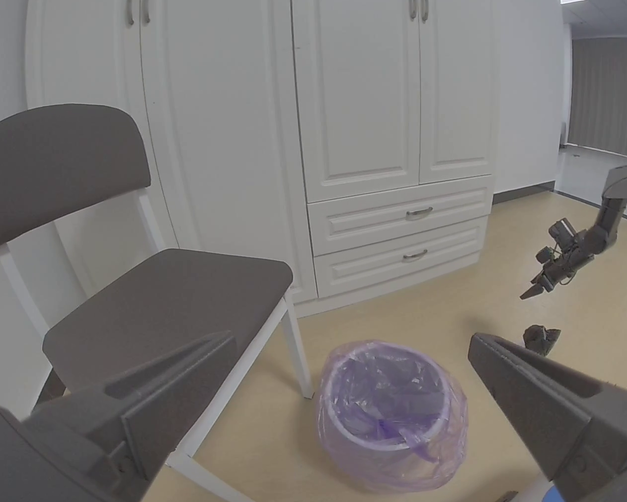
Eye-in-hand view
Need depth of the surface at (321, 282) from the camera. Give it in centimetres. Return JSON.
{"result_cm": 91.4}

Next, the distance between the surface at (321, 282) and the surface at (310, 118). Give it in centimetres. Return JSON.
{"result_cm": 54.3}

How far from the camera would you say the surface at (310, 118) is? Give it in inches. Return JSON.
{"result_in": 25.4}

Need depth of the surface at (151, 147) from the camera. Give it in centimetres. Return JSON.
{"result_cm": 59.0}

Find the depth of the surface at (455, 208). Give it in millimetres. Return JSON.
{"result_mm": 896}

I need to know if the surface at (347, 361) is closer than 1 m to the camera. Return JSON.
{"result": true}

